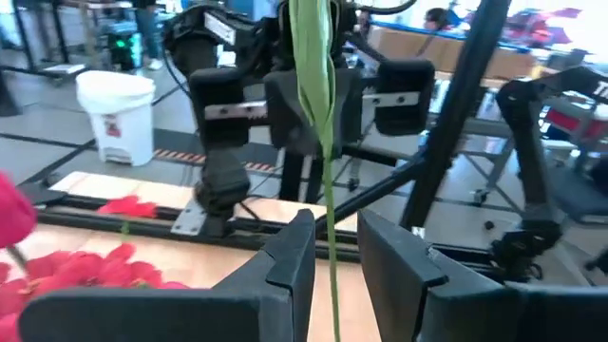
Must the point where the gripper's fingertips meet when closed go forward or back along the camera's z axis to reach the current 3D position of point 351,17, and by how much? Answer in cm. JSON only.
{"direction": "forward", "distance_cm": 12.3}

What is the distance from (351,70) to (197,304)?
211mm

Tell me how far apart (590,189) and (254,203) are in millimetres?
2333

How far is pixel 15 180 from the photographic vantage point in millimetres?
1948

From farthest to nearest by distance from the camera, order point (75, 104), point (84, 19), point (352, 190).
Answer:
point (84, 19) → point (75, 104) → point (352, 190)

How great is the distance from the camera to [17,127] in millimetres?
2503

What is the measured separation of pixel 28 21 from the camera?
10.726ft

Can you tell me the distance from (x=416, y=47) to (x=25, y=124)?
10.365ft

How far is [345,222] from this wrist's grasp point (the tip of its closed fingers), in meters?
0.634

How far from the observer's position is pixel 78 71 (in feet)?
11.278

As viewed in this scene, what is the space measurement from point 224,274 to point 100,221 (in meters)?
0.266

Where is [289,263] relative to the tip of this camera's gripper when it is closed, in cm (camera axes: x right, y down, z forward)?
(-1.4, 0.1, -4.2)

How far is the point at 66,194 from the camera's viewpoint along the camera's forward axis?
2.044 feet

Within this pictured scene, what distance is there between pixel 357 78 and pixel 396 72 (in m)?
0.038

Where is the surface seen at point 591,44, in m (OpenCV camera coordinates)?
(2.929, -1.333, 3.140)

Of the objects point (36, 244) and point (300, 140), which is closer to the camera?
point (300, 140)

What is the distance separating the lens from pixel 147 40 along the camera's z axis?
14.169 ft

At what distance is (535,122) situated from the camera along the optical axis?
0.575 meters

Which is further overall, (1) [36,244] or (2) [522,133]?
(2) [522,133]

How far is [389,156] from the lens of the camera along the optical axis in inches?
39.76

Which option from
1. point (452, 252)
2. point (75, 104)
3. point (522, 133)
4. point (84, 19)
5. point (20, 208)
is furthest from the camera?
point (84, 19)

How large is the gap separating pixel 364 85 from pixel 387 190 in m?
0.342

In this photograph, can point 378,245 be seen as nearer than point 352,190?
Yes

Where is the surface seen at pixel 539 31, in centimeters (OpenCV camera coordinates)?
(243.2, -148.4, 318.3)

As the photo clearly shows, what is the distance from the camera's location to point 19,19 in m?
3.165

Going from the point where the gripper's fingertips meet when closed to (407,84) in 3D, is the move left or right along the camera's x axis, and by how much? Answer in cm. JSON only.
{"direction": "right", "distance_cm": 6.9}

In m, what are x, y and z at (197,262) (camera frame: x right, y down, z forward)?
(-0.197, 0.160, 0.552)
